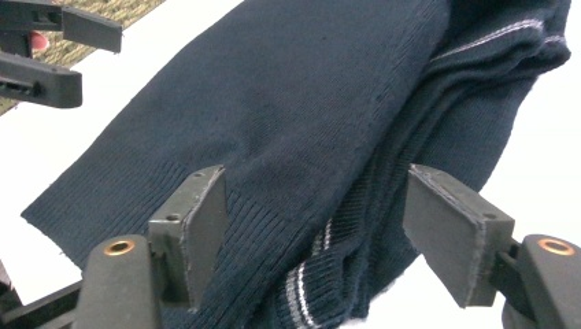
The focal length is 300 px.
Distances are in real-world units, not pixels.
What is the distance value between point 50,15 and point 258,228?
0.774 feet

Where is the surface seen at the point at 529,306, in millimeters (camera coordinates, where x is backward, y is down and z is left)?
(-55, 26, -45)

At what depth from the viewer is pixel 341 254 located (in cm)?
12.9

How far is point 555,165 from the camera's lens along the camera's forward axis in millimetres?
148

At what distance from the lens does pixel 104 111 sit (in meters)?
0.274

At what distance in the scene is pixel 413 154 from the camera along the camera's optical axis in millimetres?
165

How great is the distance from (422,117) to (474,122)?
0.030 m

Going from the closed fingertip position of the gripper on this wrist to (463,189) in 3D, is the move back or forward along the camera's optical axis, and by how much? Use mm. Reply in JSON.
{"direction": "back", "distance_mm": 33}

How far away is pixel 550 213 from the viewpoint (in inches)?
5.35

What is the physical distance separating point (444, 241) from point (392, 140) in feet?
0.318

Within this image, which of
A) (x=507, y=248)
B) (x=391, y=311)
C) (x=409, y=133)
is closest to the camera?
(x=507, y=248)

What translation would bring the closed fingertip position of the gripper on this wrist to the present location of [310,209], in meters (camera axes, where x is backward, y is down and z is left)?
(-0.025, 0.014, -0.001)

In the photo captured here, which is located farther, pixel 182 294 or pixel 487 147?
pixel 487 147

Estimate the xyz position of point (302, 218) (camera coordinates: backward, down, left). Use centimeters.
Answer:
(-13.6, 2.5, -0.6)

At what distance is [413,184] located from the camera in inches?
3.65

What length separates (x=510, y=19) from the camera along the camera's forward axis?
7.12 inches

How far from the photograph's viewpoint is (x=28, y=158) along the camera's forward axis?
260 millimetres

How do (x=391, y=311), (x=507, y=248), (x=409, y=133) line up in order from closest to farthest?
(x=507, y=248) → (x=391, y=311) → (x=409, y=133)

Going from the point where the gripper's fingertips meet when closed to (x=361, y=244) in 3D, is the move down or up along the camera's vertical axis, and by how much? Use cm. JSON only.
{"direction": "down", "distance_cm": 3.0}

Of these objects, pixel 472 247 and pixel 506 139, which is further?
pixel 506 139

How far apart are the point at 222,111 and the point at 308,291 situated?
12.5 centimetres

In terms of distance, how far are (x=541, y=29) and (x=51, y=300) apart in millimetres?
249

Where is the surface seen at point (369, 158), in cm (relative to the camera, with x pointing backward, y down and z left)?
(-15.5, -0.3, -4.1)

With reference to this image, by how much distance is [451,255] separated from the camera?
0.075 m

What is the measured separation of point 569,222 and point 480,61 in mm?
98

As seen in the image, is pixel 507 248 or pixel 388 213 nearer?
pixel 507 248

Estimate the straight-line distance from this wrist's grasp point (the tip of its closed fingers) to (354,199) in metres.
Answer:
0.041
